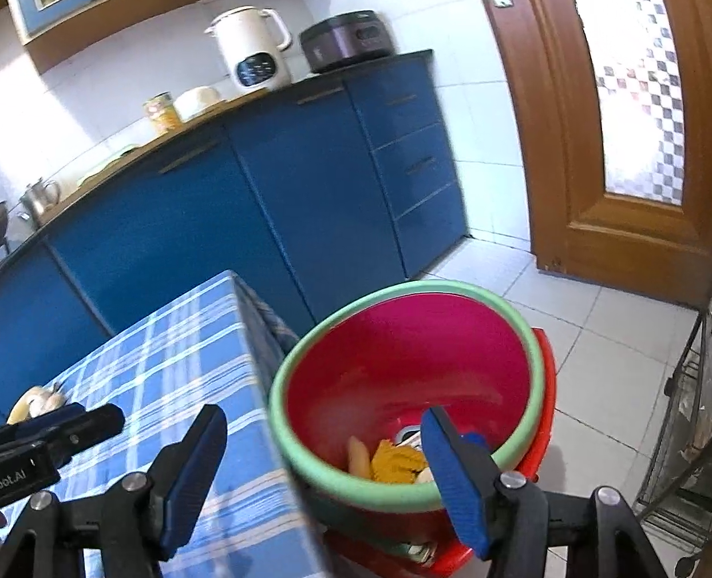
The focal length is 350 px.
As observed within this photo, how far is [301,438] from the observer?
29.4 cm

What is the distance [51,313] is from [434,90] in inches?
51.99

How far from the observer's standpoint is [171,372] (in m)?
0.36

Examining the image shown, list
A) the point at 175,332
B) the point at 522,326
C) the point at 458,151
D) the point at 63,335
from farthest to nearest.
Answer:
1. the point at 458,151
2. the point at 63,335
3. the point at 175,332
4. the point at 522,326

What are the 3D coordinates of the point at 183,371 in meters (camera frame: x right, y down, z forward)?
(-0.195, 0.091, 0.355)

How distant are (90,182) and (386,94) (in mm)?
848

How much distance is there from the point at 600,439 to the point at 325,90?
1101 millimetres

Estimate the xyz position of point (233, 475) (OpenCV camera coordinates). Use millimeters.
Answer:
(-91, 141, 227)

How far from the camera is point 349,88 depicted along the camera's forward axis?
884 mm

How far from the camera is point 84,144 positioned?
0.85 metres

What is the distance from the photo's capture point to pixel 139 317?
68.9cm

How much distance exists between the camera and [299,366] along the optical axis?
0.34m

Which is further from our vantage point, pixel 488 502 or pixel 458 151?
pixel 458 151

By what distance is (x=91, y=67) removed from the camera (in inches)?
30.15

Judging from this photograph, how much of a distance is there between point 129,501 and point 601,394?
3.122ft

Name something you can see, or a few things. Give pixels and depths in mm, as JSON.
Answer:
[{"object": "bin", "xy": [406, 290], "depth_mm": 394}]

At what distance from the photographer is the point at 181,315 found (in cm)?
47.4

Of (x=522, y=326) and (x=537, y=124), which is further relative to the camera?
(x=537, y=124)
